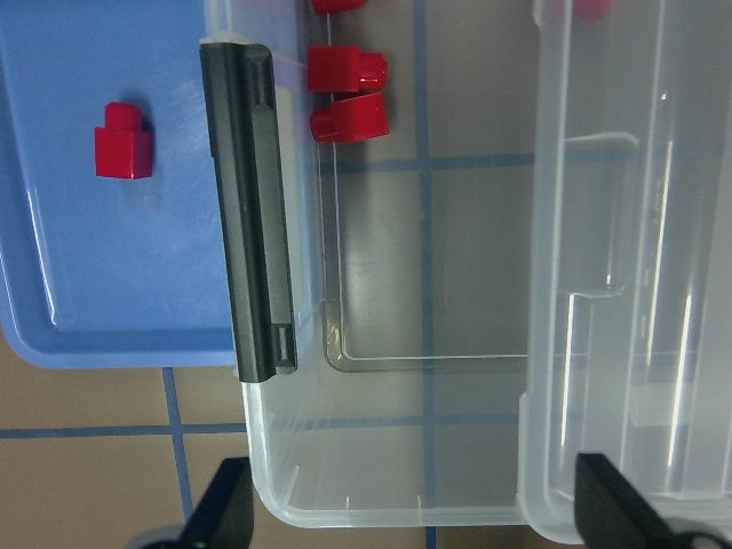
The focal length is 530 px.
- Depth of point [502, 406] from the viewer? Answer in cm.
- The camera is 48.3 cm from point [502, 406].
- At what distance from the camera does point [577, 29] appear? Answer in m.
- Looks like 0.401 m.
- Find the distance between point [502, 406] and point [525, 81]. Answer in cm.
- I'd say 27.9 cm.
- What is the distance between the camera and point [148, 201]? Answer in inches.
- Roughly 17.3 in from the viewpoint.
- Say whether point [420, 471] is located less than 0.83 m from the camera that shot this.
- Yes.
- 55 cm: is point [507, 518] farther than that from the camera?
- No.
